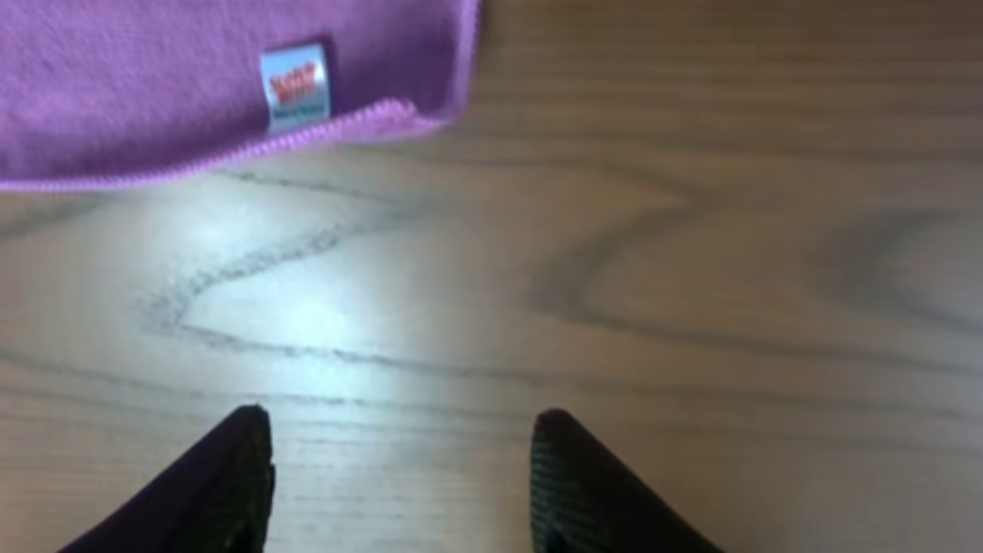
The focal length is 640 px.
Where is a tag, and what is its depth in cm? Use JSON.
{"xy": [293, 68], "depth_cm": 18.8}
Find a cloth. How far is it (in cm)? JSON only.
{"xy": [34, 16], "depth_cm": 19.1}
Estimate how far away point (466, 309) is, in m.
0.22
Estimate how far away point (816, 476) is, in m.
0.24
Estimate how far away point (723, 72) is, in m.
0.19
